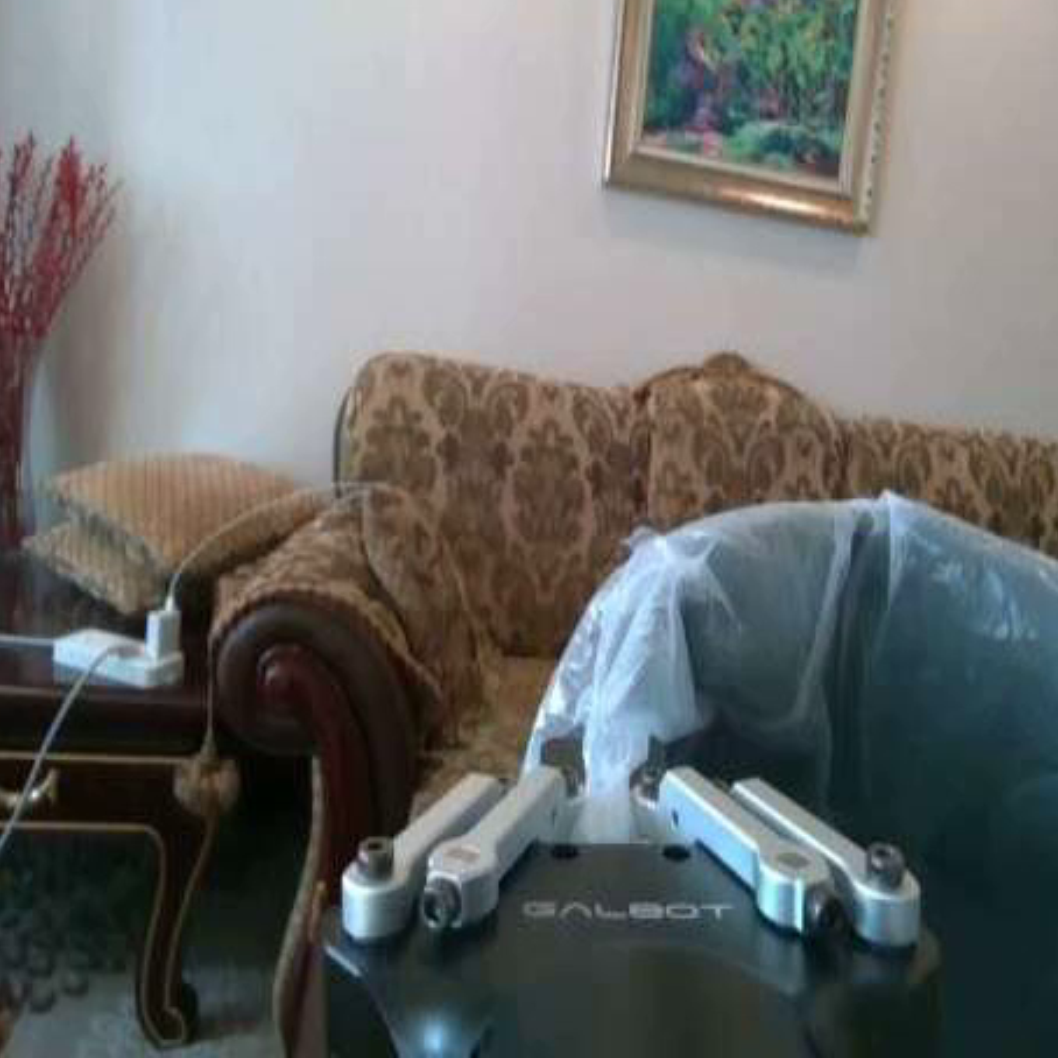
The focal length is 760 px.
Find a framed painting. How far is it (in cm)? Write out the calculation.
Pixel: (753, 43)
Edge pixels: (617, 62), (883, 86)
Span in pixels = √((883 − 617)² + (86 − 62)²) = 267 px
Real span ≈ 76.9 cm
Distance from the camera = focal length × real span ÷ span in pixels = 760 × 76.9 ÷ 267 = 218.9 cm
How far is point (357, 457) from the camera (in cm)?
171.9
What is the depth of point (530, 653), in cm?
174.2
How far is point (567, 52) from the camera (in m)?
2.007
